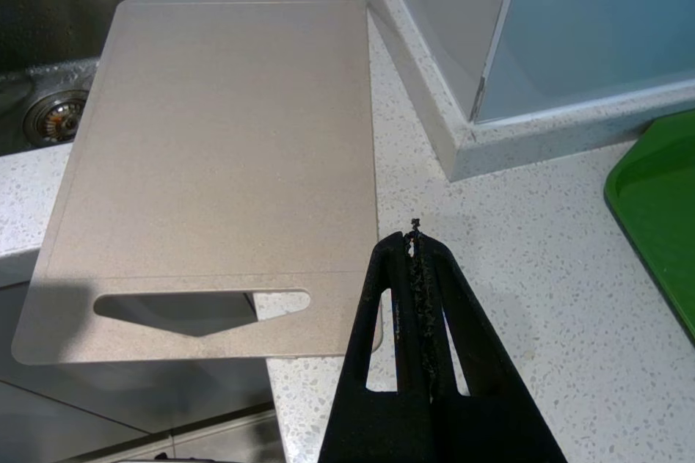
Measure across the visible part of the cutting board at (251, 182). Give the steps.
Real size ≈ 24.7 cm
Endpoints: (62, 182), (375, 182)
Size in pixels = 375 − 62 = 313 px
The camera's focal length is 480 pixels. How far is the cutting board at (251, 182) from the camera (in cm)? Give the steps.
Distance = focal length × real size ÷ size in pixels = 480 × 24.7 ÷ 313 = 37.9 cm
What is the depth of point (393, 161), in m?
0.391
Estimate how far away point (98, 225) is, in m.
0.355
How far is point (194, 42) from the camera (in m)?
0.449
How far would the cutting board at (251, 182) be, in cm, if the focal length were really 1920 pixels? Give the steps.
Distance = focal length × real size ÷ size in pixels = 1920 × 24.7 ÷ 313 = 151.5 cm
